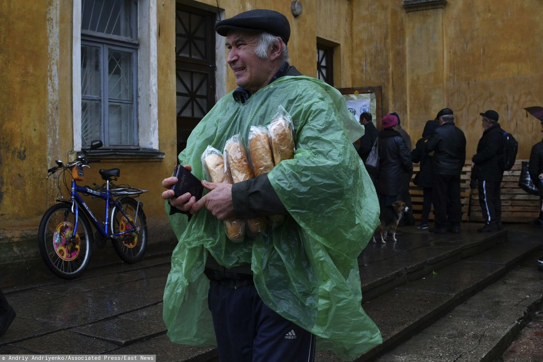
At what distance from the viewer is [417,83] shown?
12992 mm

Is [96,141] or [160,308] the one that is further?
[96,141]

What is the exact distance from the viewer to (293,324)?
7.04 feet

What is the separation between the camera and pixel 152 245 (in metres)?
7.57

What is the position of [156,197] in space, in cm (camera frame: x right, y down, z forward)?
(-149, 22, 762)

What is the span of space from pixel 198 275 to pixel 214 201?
1.38ft

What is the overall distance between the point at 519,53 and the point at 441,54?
1588 millimetres

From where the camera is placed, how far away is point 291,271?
2.12 m

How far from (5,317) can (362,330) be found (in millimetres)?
2801

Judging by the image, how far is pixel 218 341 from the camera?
2344mm

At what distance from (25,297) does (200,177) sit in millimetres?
3435

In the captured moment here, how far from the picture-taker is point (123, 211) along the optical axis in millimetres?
6785

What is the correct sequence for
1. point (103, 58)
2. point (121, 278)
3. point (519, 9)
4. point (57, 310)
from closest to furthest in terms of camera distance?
point (57, 310), point (121, 278), point (103, 58), point (519, 9)

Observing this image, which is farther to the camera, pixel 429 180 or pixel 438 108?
pixel 438 108

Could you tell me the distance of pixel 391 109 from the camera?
13180 mm

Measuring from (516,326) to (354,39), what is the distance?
9116 mm

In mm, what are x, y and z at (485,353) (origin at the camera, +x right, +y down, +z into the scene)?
(1606, 1298, 4414)

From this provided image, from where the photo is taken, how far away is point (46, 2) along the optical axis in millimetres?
6234

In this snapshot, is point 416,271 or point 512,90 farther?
point 512,90

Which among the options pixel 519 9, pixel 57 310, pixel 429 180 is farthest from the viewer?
pixel 519 9

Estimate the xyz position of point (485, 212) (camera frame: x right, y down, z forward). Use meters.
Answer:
(3.51, 0.52, 9.60)

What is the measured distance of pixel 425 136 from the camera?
1007cm

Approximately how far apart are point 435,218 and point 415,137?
392cm
